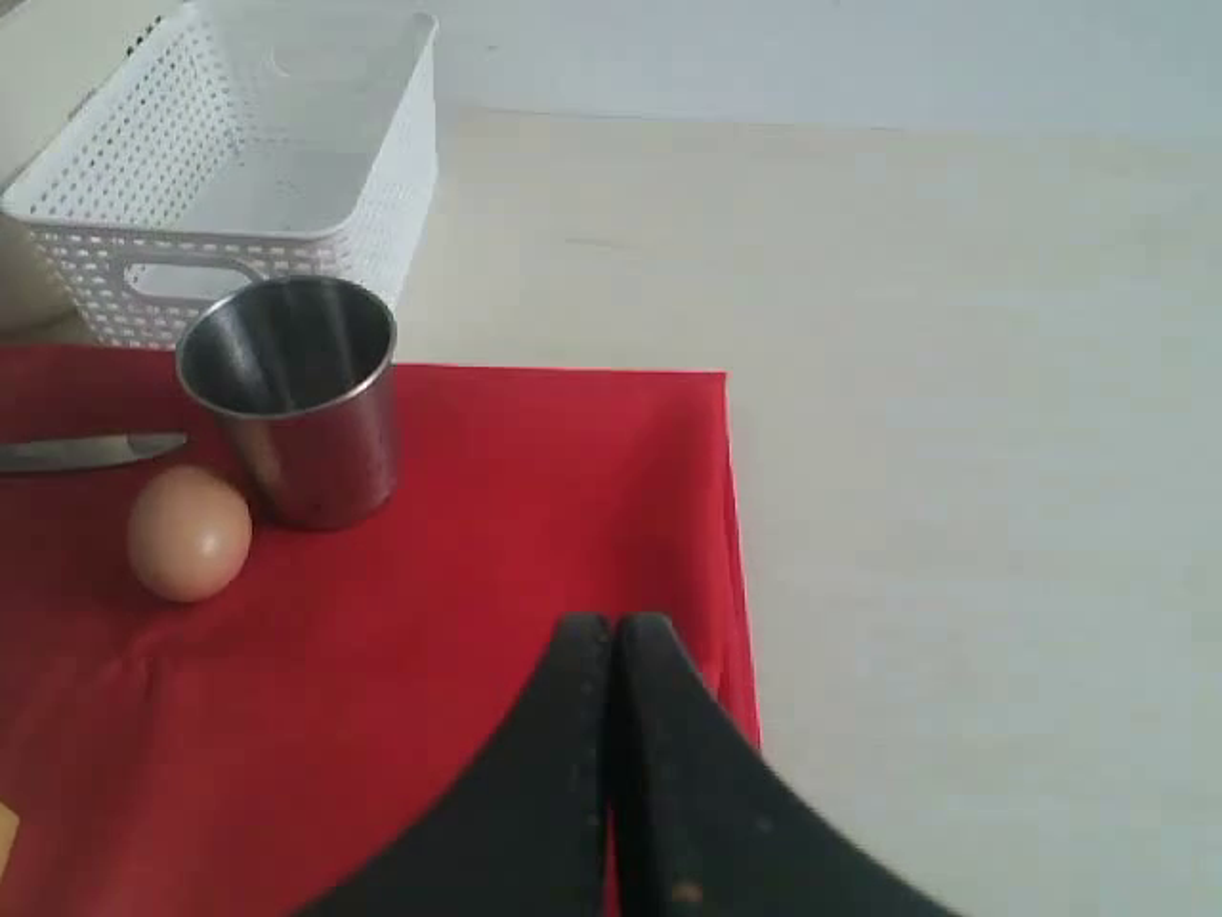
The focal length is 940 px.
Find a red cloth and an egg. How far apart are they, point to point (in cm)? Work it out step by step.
Red cloth: at (480, 554), depth ≈ 37.4 cm
Egg: at (188, 537), depth ≈ 33.8 cm
Difference in the image plane ≈ 10.0 cm
Depth difference = 37.4 - 33.8 = 3.6 cm
Total distance = sqrt(difference in the image plane^2 + depth difference^2) = sqrt(10.0^2 + 3.6^2) = 10.6 cm
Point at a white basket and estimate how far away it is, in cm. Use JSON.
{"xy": [239, 155], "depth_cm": 57.1}
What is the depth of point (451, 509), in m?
0.389
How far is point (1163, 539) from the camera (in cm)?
39.2
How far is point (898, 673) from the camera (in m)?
0.349
